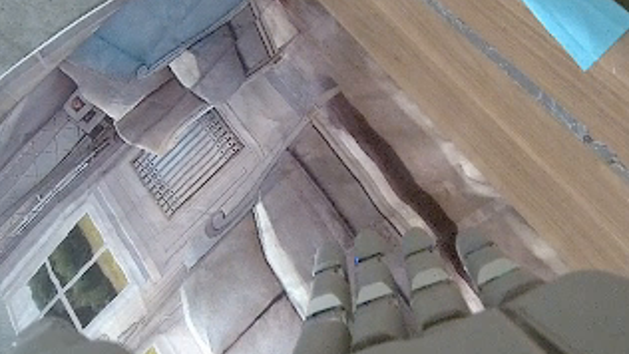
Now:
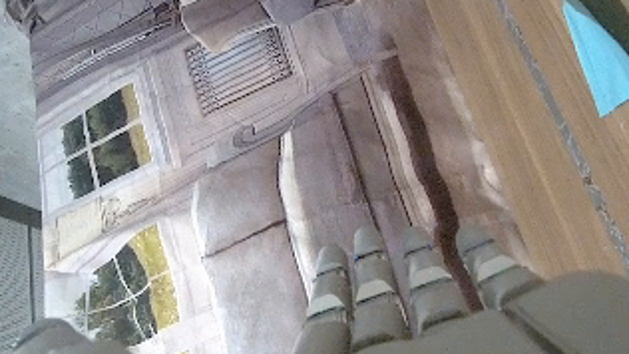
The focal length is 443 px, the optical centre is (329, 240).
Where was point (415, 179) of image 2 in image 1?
[399, 202]
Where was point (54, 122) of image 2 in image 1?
[19, 280]
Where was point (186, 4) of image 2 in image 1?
[119, 119]
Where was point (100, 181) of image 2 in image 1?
[82, 323]
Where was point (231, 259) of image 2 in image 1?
[242, 353]
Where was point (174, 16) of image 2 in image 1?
[111, 134]
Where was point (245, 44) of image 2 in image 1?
[189, 135]
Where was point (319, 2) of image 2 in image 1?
[248, 70]
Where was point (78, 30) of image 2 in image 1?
[19, 182]
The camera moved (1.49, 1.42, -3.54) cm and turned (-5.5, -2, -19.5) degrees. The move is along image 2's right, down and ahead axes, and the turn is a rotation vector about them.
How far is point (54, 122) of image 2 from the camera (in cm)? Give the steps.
Match in image 1: (19, 280)
Lens distortion: small, but non-square pixels can throw off triangulation
Depth by eye ≈ 91.2 cm
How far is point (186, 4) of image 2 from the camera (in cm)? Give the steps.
Match in image 1: (119, 119)
Lens distortion: small, but non-square pixels can throw off triangulation
Depth by eye ≈ 92.5 cm
